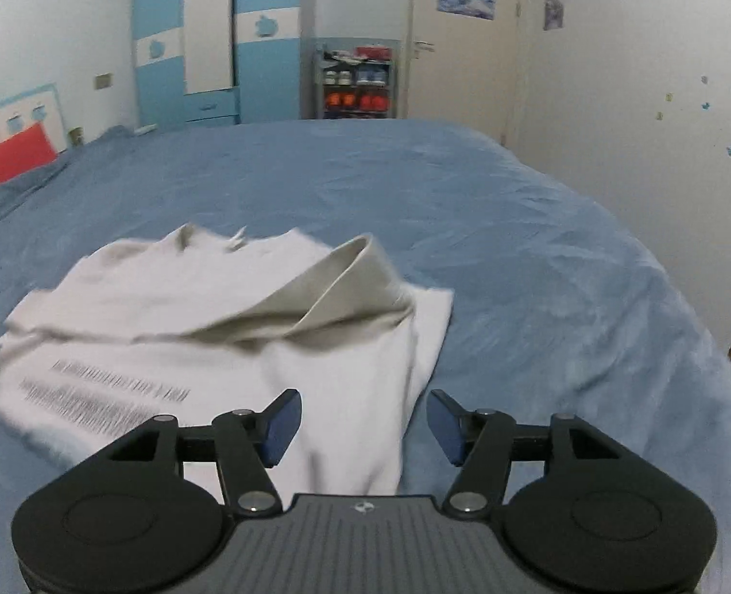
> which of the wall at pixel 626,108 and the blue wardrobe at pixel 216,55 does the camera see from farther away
blue wardrobe
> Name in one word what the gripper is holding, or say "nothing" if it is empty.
Nothing
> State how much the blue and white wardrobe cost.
I can't tell the wardrobe's price from the photo.
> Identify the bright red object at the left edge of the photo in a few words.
A red pillow or cushion
